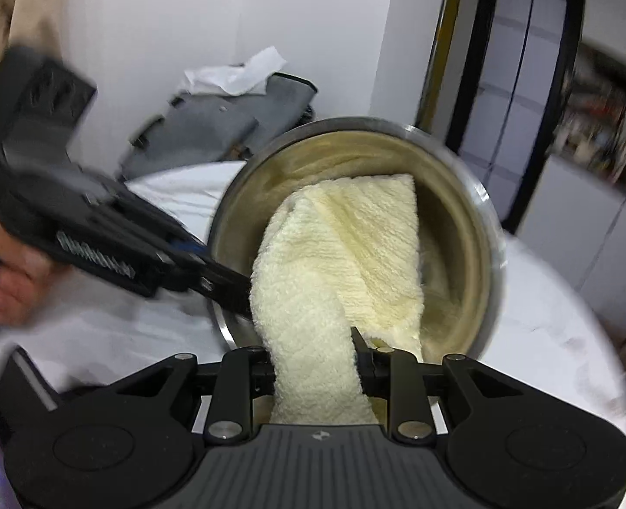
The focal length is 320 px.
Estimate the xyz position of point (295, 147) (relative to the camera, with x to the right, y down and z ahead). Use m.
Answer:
(-0.009, -0.052, 0.151)

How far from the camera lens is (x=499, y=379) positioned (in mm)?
69

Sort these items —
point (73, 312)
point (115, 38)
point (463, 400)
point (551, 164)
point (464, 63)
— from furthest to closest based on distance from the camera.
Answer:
point (464, 63)
point (551, 164)
point (115, 38)
point (73, 312)
point (463, 400)

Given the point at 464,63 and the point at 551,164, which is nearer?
the point at 551,164

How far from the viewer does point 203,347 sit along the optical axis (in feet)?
0.607

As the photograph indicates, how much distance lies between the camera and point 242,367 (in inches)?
3.46

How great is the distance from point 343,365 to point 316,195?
82mm

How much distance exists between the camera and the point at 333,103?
63.9 centimetres

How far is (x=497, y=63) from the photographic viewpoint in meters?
1.616

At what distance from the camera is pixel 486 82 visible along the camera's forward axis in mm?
1727

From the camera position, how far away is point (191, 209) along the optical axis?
0.315m

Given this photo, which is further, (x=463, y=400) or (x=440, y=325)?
(x=440, y=325)

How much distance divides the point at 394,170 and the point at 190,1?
2.680 feet

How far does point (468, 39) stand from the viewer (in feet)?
5.408

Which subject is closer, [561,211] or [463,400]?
[463,400]

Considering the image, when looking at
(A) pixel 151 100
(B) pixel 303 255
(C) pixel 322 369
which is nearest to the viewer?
(C) pixel 322 369

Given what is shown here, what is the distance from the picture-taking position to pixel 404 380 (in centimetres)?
7.9

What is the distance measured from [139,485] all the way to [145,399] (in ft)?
0.095

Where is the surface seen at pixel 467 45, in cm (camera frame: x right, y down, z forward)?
(103.7, -142.8, 167.1)

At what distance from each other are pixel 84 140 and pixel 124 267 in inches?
29.11

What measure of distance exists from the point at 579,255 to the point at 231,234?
6.004 ft

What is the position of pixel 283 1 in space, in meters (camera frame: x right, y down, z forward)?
(-0.076, -0.606, 0.598)

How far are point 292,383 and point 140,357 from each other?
127 mm
